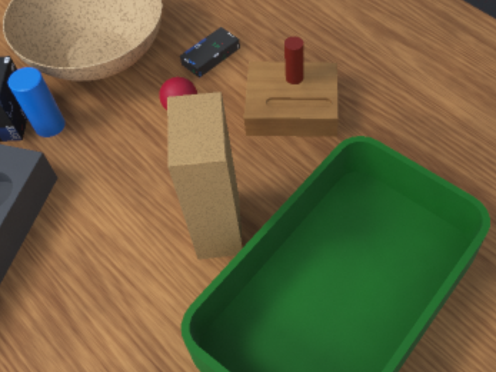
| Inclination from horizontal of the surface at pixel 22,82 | 2 degrees |
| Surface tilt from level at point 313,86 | 0 degrees |
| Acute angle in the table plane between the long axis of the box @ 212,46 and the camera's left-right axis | 44 degrees |
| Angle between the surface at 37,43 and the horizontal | 47 degrees |
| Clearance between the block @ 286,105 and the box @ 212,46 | 4.4 cm |
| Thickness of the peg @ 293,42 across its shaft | 1.9 cm |
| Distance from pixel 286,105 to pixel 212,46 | 12.8 cm |
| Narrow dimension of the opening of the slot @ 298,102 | 1.4 cm |
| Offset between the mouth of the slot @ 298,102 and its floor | 0.4 cm |
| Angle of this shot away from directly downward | 33 degrees |
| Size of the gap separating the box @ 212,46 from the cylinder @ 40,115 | 14.0 cm |
